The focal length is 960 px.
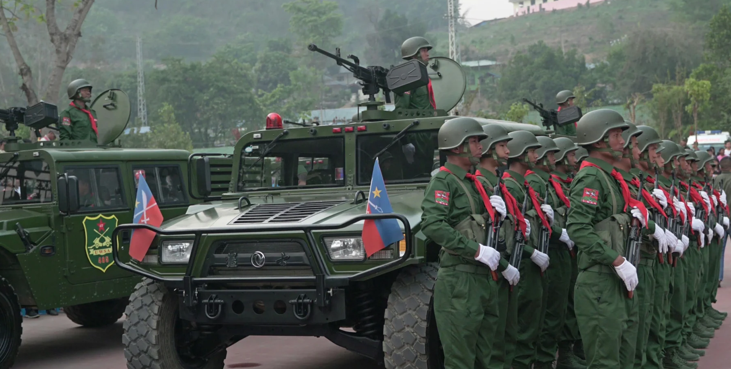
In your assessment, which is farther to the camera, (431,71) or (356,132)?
(431,71)

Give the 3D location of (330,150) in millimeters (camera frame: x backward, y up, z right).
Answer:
(-7721, 276, -282)

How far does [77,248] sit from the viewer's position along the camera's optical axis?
913 centimetres

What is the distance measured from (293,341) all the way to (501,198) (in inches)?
181

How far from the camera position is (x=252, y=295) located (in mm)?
6373

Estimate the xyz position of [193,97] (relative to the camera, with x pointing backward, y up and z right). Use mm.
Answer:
(-76377, 6894, -13684)

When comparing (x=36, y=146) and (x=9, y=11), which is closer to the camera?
(x=36, y=146)

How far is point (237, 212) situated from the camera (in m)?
7.13

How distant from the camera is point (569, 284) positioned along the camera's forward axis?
295 inches

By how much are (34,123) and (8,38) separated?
585 centimetres

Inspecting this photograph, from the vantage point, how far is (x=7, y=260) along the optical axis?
28.3 ft

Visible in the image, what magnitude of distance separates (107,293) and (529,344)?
4669 millimetres

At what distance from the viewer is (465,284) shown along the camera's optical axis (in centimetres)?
563

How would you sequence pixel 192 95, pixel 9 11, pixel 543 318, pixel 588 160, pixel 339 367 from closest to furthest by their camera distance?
pixel 588 160 → pixel 543 318 → pixel 339 367 → pixel 9 11 → pixel 192 95

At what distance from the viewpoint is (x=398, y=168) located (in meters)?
7.47

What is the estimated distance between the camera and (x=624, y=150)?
6002 mm

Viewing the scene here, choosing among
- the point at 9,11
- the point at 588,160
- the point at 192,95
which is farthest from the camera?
the point at 192,95

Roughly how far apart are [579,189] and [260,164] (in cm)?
317

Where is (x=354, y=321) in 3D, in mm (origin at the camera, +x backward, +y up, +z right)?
(-6595, -943, -72)

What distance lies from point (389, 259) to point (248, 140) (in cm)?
238

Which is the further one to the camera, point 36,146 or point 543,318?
point 36,146

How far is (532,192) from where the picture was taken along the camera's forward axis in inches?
274

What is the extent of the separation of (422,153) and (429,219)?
1.83 metres
